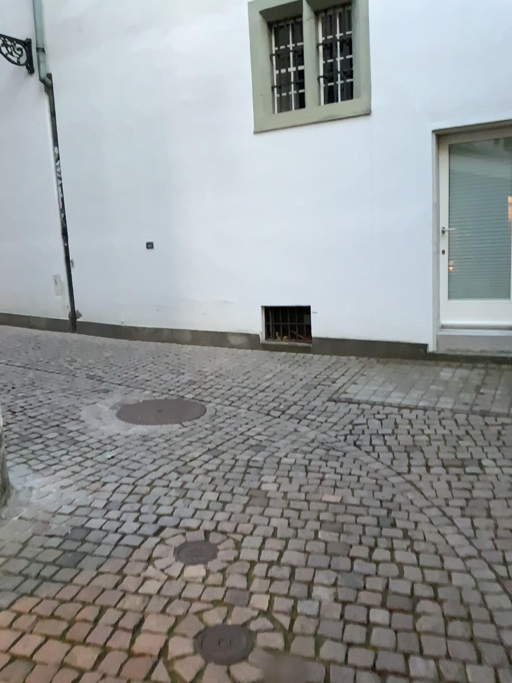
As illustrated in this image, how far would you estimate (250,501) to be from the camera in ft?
9.94

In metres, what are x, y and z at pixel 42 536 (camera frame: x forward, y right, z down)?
(2.67, -1.00, 0.95)

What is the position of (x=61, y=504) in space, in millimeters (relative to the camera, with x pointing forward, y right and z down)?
(2980, -1015, 892)

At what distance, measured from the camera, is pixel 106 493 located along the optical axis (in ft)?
10.2

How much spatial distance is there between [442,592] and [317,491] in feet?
3.30

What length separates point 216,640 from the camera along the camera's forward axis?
6.44 ft

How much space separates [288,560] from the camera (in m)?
2.46

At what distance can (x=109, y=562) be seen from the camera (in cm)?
245

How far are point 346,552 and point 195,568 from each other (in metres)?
0.67

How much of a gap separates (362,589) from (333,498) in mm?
809

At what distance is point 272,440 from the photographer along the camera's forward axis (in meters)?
3.97

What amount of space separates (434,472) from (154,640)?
1.97 m

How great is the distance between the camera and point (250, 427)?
4273mm

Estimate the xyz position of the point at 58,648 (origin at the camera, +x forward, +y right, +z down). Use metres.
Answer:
(1.94, -0.67, 1.07)

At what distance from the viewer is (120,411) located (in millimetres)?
4633

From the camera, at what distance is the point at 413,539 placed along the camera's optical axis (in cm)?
263
